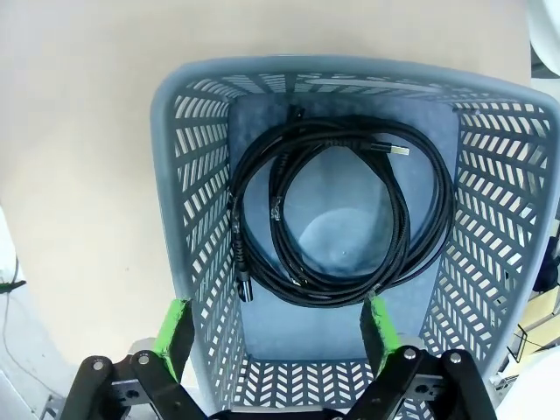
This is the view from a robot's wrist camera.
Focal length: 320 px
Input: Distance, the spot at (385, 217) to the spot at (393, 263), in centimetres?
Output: 4.3 cm
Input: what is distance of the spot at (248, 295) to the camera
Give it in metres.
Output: Maybe 0.295 m.
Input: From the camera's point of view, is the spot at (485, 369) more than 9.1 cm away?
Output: yes
